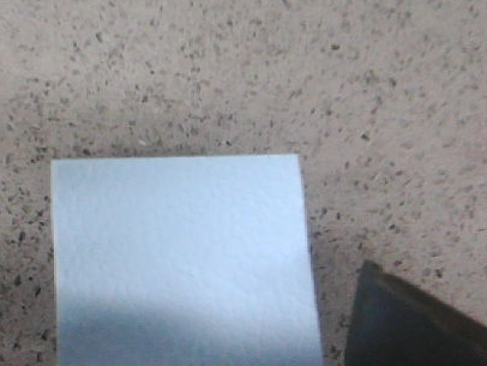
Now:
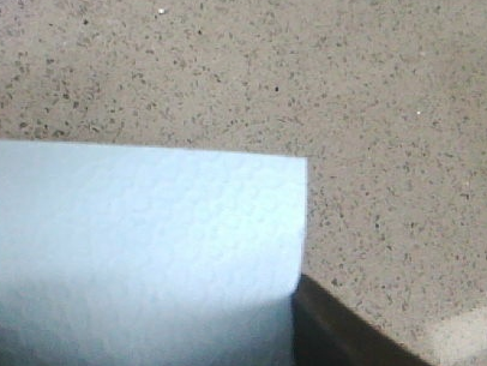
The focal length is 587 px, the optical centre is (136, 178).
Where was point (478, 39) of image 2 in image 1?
out of view
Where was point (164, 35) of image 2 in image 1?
out of view
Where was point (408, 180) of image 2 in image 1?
out of view
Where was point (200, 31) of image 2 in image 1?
out of view
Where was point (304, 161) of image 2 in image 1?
moved
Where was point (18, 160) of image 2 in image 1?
moved
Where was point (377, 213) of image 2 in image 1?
out of view
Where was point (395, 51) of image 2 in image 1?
out of view
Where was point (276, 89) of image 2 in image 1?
out of view
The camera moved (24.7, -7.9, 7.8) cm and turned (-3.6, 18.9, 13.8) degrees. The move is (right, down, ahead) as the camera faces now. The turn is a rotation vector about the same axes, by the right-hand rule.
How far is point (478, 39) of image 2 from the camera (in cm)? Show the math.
Same point in image 1: out of view, so can't triangulate
Depth ≈ 34.0 cm
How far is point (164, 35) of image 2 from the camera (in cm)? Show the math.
Same point in image 1: out of view, so can't triangulate
Depth ≈ 26.9 cm
